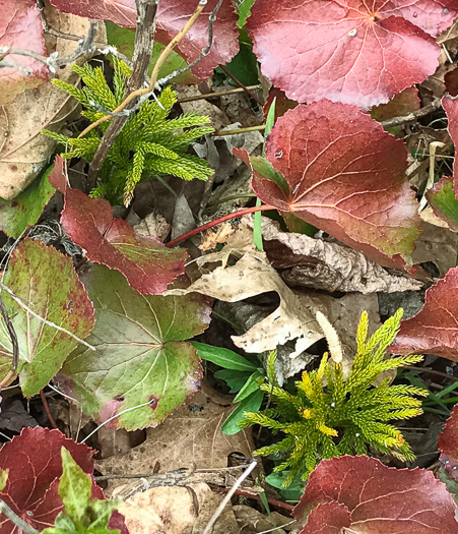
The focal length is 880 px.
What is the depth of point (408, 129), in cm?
44.6
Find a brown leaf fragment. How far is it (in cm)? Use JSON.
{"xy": [325, 262], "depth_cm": 39.9}
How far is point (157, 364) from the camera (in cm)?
38.8
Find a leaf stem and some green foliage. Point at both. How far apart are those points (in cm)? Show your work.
Leaf stem: at (219, 222), depth ≈ 39.5 cm
Green foliage: at (341, 407), depth ≈ 37.8 cm
Difference across the image ≈ 9.6 cm
Depth difference = 39.5 − 37.8 = 1.7 cm
Total distance = √(difference across the image² + depth difference²) = √(9.6² + 1.7²) = 9.7 cm
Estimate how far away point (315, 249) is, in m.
0.397
